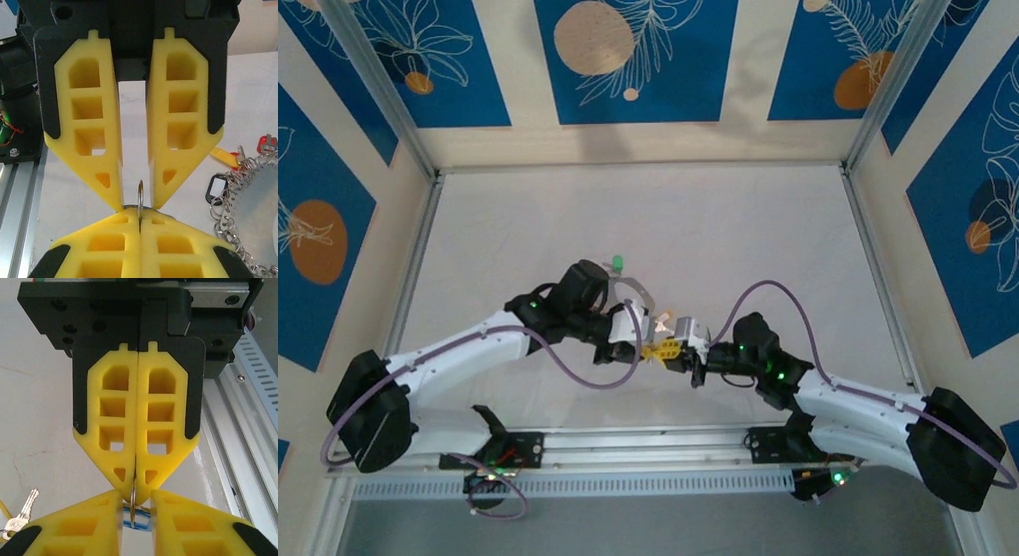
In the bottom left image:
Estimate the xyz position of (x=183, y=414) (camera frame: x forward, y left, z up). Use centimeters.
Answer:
(9.1, -1.7, 0.1)

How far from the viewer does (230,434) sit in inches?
11.07

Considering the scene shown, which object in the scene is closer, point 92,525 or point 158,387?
point 92,525

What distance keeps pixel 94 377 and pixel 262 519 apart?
0.237m

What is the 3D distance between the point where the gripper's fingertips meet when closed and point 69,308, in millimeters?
85

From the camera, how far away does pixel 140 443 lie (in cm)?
9.1

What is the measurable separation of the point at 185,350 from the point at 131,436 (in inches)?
1.58

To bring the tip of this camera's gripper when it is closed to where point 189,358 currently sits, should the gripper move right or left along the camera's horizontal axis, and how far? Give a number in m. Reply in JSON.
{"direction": "right", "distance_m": 0.020}

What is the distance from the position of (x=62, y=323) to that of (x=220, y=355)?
8.6 centimetres

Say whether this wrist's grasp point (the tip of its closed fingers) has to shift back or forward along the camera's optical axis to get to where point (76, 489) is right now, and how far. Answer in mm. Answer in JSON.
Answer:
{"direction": "forward", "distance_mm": 152}

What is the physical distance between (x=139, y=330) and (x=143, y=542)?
204 millimetres

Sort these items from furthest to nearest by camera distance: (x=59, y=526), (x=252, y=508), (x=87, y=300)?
1. (x=252, y=508)
2. (x=87, y=300)
3. (x=59, y=526)

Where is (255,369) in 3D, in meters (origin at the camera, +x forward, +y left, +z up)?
(0.330, -0.168, 0.068)

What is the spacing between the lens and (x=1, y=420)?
286 mm

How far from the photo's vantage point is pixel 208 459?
0.265 m

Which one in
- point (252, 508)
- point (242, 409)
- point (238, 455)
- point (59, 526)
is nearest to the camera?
point (59, 526)

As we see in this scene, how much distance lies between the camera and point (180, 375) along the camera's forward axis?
0.293 ft

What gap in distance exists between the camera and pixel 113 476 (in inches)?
3.66

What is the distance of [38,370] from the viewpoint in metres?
0.327

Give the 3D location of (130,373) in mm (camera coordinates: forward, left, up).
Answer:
(91, 4, 17)

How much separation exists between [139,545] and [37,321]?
8.32 inches

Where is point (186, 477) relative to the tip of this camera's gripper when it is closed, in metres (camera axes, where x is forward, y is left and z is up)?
(0.161, -0.054, -0.033)

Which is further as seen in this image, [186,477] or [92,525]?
[186,477]

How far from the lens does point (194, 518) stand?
0.234 feet

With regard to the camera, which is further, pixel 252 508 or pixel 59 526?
pixel 252 508

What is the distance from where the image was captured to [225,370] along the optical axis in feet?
1.080
